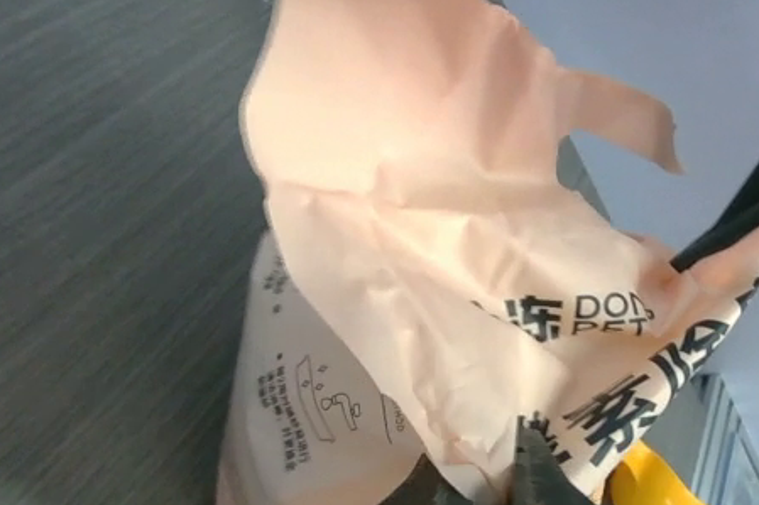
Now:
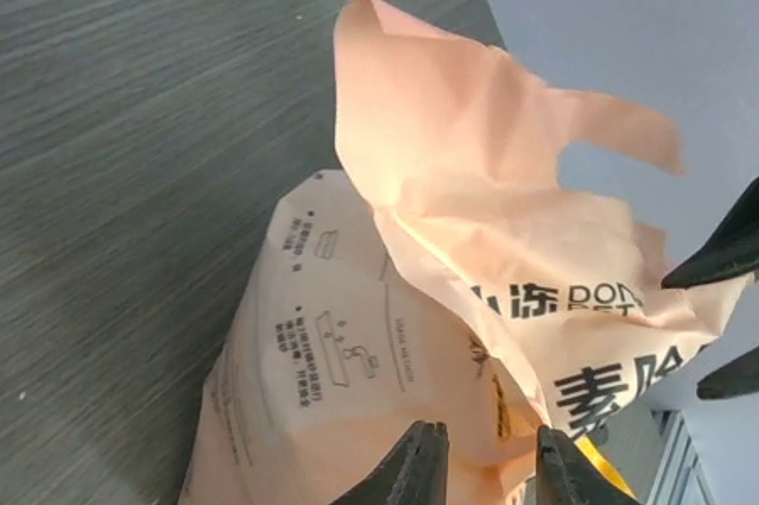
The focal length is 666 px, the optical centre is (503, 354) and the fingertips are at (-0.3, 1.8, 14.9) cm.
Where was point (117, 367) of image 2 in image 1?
[100, 446]
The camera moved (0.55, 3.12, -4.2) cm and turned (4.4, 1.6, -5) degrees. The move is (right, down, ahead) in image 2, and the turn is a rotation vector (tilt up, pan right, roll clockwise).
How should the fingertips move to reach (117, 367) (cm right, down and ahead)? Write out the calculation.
Same point in image 1: (100, 446)
Lens distortion: small
Corrected for the turn = (100, 446) rotated by (-4.4, -1.6, 5) degrees = (60, 463)
Shift in y = 463 - 367 = 96 px
Pixels from centre = 463 - 354 = 109 px
Depth = (focal length * move down - pixels from centre * move ahead) / shift = (666 * 3.12 - 109 * (-4.2)) / 96 = (2077.92 - (-457.8)) / 96 = 2535.72 / 96 = 26.4 cm
Right of the camera = (x - centre x) * depth / focal length = (117 - 503) * 26.4 / 666 = -15.3 cm
Down from the camera = (y - centre y) * depth / focal length = (367 - 354) * 26.4 / 666 = 0.5 cm
Offset = (right, down, depth) - fingertips = (-15.3, 0.5, 26.4) - (-0.3, 1.8, 14.9) = (-15.0, -1.3, 11.5) cm
Between the fingers? no
